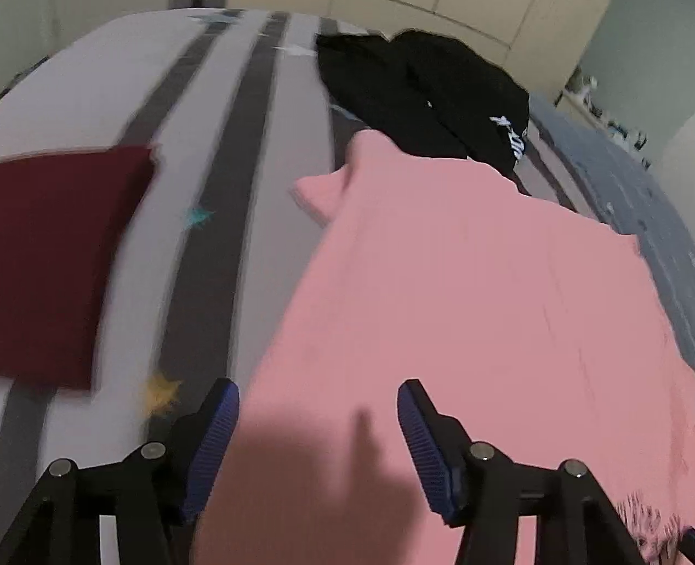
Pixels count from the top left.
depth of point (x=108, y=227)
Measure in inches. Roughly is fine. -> 6
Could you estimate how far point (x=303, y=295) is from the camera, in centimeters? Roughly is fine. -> 17
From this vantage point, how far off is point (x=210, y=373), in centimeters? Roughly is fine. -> 14
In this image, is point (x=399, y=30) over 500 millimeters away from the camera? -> yes
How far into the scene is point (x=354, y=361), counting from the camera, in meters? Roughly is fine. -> 0.16
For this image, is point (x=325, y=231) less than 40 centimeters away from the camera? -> yes
